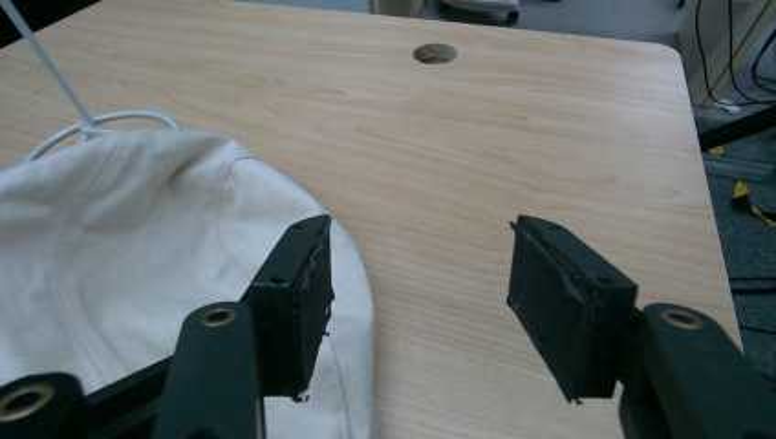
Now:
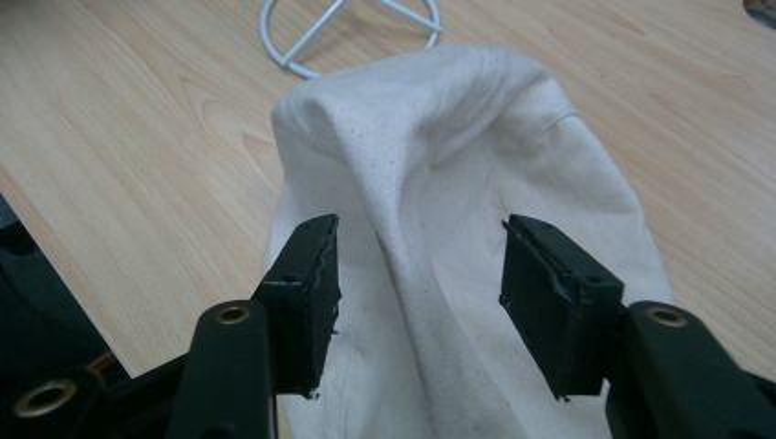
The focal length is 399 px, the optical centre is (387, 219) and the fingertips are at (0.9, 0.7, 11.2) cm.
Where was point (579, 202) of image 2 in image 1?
[277, 219]
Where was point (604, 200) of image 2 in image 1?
[289, 209]
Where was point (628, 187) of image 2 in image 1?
[312, 200]
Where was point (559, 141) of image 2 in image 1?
[238, 180]
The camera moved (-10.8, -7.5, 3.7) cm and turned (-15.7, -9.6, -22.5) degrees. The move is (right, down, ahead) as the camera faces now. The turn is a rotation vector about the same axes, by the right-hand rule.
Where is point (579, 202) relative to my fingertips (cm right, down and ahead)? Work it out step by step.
In image 1: (277, 219)
Lens distortion: small
With the camera's turn undone = (277, 219) rotated by (15.7, 9.6, 22.5) degrees = (372, 80)
Shift in x = 372 − 579 = -207 px
Pixels from centre = 372 − 387 = -15 px
Depth = (focal length × move right − pixels from centre × move ahead) / shift = (399 × (-10.8) − (-15) × 3.7) / (-207) = (-4309.2 − (-55.5)) / (-207) = -4253.7 / (-207) = 20.5 cm
Right of the camera = (x − centre x) × depth / focal length = (579 − 387) × 20.5 / 399 = 9.9 cm
Down from the camera = (y − centre y) × depth / focal length = (202 − 219) × 20.5 / 399 = -0.9 cm
From the fingertips = (right, down, depth) − fingertips = (9.9, -0.9, 20.5) − (0.9, 0.7, 11.2) = (9.0, -1.6, 9.3) cm
Would closing now pinch that exact spot? no
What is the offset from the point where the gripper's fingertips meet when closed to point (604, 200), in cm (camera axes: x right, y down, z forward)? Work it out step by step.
In image 1: (289, 209)
Lens distortion: small
With the camera's turn undone = (289, 209) rotated by (15.7, 9.6, 22.5) degrees = (386, 75)
Shift in x = 386 − 604 = -218 px
Pixels from centre = 386 − 387 = -1 px
Depth = (focal length × move right − pixels from centre × move ahead) / shift = (399 × (-10.8) − (-1) × 3.7) / (-218) = (-4309.2 − (-3.7)) / (-218) = -4305.5 / (-218) = 19.8 cm
Right of the camera = (x − centre x) × depth / focal length = (604 − 387) × 19.8 / 399 = 10.8 cm
Down from the camera = (y − centre y) × depth / focal length = (200 − 219) × 19.8 / 399 = -0.9 cm
From the fingertips = (right, down, depth) − fingertips = (10.8, -0.9, 19.8) − (0.9, 0.7, 11.2) = (9.9, -1.6, 8.6) cm
Would closing now pinch that exact spot? no
